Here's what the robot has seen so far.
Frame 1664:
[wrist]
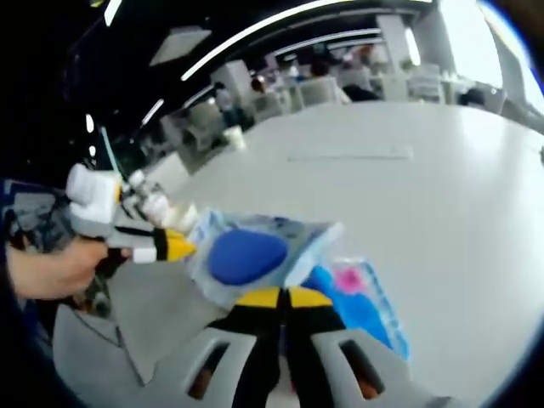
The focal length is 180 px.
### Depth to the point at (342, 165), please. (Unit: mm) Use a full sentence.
From the lens, the point at (342, 165) is about 353 millimetres away.

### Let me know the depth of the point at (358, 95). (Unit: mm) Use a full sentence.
The camera's distance to the point at (358, 95) comes out to 1806 millimetres.

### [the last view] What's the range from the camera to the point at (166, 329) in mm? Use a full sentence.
From where the picture was taken, the point at (166, 329) is about 188 millimetres away.

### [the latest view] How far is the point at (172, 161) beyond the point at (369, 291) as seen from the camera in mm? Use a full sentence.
The extra depth of the point at (172, 161) over the point at (369, 291) is 1572 millimetres.

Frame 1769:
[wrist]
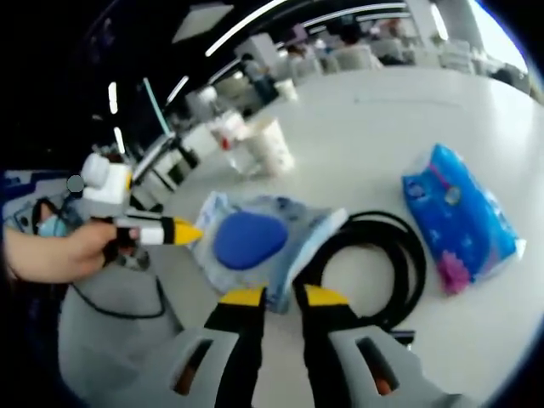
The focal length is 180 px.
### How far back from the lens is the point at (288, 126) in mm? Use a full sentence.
The range from the camera to the point at (288, 126) is 430 millimetres.

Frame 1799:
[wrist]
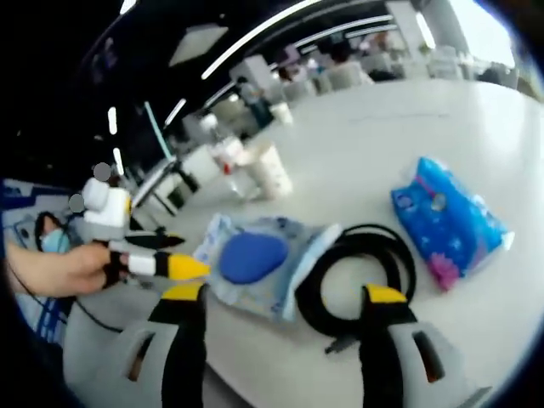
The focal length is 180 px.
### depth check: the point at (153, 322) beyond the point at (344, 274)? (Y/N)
N

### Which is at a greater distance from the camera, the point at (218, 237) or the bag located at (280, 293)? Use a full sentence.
Of the two, the point at (218, 237) and the bag located at (280, 293), the farther is the point at (218, 237).

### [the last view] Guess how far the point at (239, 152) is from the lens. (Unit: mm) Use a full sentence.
From where the picture was taken, the point at (239, 152) is about 307 millimetres away.

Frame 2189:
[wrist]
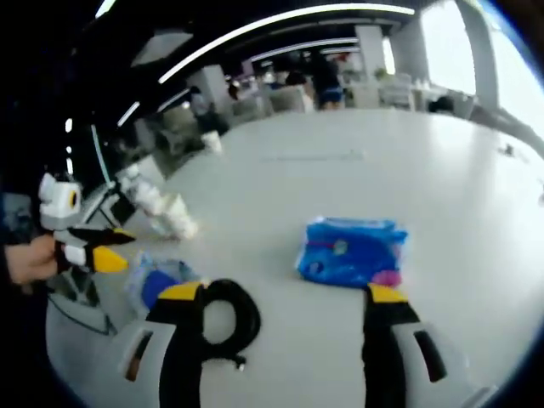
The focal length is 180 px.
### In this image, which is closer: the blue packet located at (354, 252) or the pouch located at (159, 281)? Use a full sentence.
Between the blue packet located at (354, 252) and the pouch located at (159, 281), the one that comes first in depth is the blue packet.

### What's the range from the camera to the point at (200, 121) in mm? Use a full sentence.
The range from the camera to the point at (200, 121) is 2956 millimetres.

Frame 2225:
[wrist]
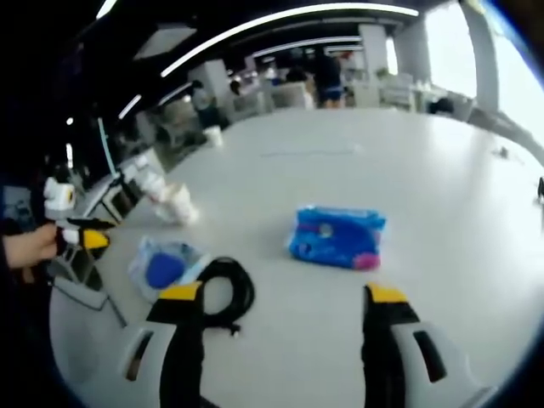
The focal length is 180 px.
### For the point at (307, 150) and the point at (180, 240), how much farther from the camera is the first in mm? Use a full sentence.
Taking the point at (180, 240) as the reference, the point at (307, 150) is farther away by 176 millimetres.

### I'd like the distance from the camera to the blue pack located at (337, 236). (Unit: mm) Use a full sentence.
The blue pack located at (337, 236) has a depth from the camera of 243 millimetres.

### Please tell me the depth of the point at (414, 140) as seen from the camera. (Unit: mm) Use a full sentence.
Measured from the camera, the point at (414, 140) is 444 millimetres away.

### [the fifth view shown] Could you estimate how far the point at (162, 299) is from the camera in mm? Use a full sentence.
The distance between the lens and the point at (162, 299) is 79 millimetres.

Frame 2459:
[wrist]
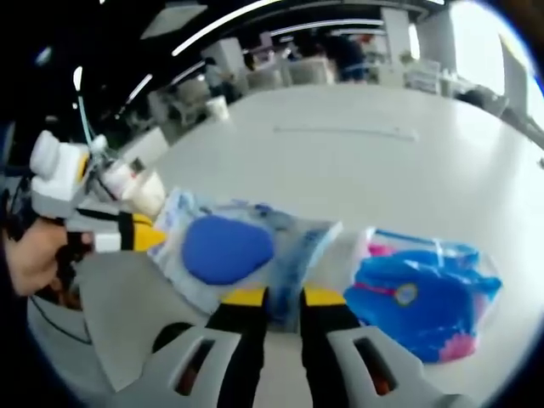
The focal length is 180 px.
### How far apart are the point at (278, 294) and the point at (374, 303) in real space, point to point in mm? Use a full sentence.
From the point at (278, 294) to the point at (374, 303) it is 67 millimetres.

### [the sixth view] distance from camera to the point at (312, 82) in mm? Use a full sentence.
Looking through the camera, the point at (312, 82) is about 1501 millimetres away.

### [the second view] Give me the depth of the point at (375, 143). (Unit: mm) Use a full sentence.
The point at (375, 143) lies at roughly 236 millimetres from the camera.

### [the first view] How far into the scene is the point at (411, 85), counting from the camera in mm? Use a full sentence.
The point at (411, 85) has a depth from the camera of 1656 millimetres.

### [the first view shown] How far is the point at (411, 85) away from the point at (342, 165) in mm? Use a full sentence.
distance from the point at (411, 85) to the point at (342, 165) is roughly 2818 millimetres

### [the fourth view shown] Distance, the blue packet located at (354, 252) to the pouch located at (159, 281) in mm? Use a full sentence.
From the blue packet located at (354, 252) to the pouch located at (159, 281) it is 305 millimetres.

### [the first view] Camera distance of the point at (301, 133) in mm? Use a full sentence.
Relative to the camera, the point at (301, 133) sits at a depth of 590 millimetres.

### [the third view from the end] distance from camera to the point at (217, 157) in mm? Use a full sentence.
From the lens, the point at (217, 157) is about 678 millimetres away.

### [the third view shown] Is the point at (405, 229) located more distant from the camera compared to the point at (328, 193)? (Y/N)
N

